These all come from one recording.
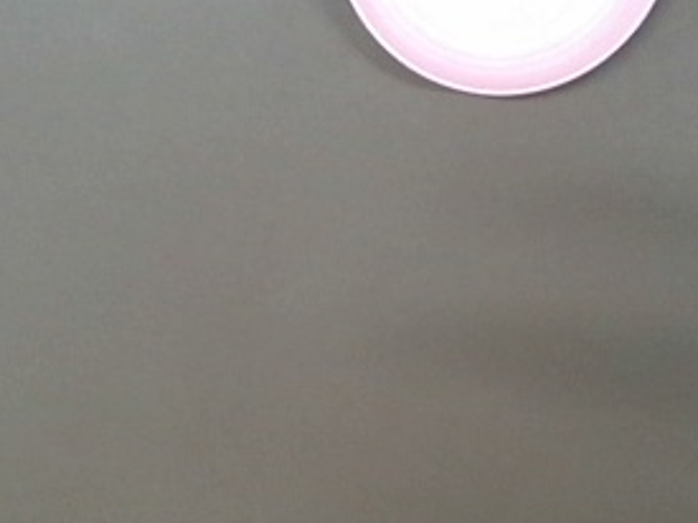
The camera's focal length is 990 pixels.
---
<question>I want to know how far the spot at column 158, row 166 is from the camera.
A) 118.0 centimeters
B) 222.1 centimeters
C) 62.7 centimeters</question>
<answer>C</answer>
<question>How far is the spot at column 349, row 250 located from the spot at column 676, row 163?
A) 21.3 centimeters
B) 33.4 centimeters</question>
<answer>A</answer>
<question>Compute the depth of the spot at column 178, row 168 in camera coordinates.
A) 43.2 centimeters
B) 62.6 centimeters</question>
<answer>B</answer>
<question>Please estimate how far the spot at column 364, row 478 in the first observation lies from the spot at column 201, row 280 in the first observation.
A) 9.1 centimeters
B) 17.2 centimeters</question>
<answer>B</answer>
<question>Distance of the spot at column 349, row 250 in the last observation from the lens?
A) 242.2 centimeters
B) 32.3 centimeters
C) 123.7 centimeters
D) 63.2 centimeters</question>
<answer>D</answer>
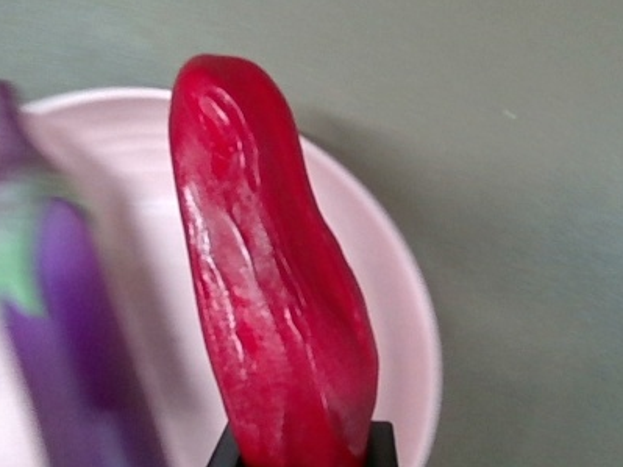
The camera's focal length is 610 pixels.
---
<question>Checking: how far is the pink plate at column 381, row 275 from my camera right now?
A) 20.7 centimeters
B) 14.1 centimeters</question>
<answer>A</answer>
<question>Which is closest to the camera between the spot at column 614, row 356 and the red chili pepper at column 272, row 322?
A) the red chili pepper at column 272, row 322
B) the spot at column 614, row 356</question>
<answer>A</answer>
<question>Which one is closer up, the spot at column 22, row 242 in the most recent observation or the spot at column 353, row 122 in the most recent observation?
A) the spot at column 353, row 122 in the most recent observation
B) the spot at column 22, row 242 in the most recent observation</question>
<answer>B</answer>
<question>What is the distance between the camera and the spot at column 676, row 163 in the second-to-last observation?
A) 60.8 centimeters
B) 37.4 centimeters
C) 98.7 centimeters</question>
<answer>A</answer>
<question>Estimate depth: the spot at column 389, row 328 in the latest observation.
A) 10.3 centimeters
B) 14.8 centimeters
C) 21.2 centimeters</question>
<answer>C</answer>
